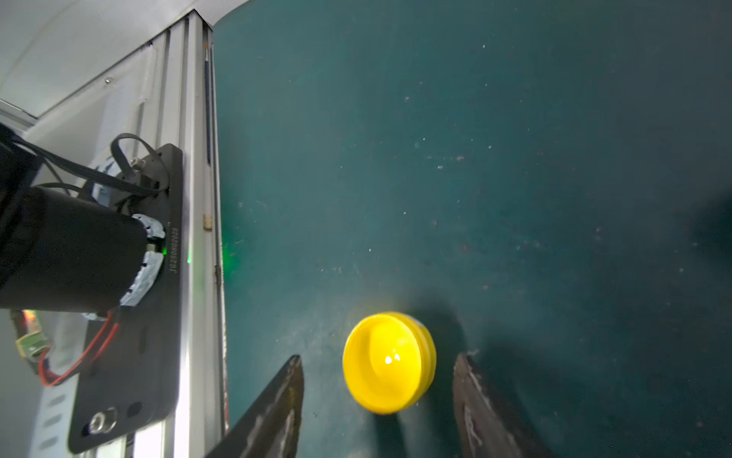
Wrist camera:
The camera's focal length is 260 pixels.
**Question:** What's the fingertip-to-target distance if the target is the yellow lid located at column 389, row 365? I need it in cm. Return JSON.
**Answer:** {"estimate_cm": 0.6}

